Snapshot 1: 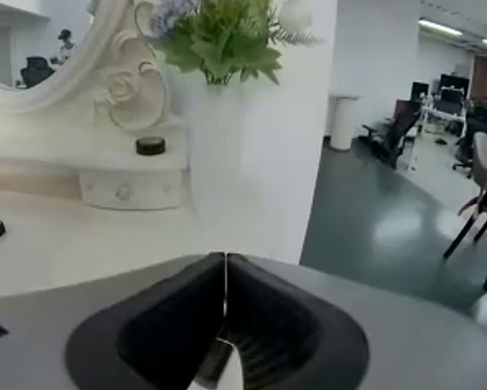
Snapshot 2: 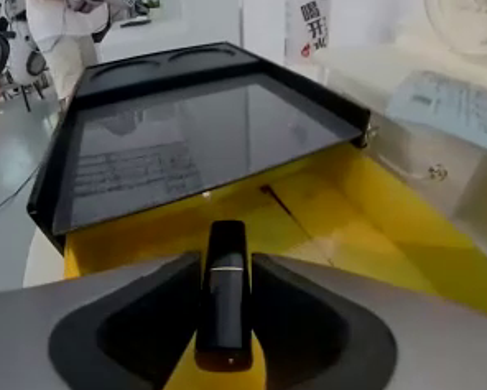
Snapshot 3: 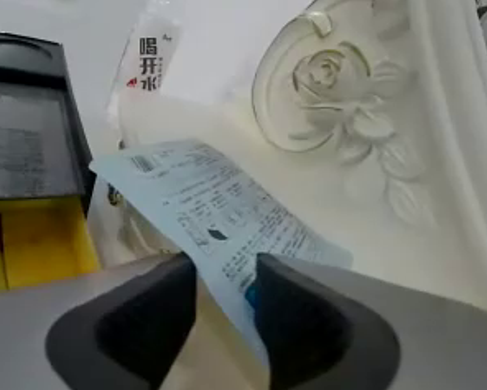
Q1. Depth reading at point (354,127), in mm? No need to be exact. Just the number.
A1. 184

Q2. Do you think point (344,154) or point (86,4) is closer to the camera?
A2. point (344,154)

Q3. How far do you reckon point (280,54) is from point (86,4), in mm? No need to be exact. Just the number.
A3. 927

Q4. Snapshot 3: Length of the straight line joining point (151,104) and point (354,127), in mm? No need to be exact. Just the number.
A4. 184

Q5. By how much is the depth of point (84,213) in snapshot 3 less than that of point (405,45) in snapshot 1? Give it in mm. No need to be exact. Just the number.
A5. 2948

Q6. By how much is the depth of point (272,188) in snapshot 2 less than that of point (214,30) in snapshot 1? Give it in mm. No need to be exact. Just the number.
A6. 44

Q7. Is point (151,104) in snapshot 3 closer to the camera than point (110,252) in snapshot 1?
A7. yes

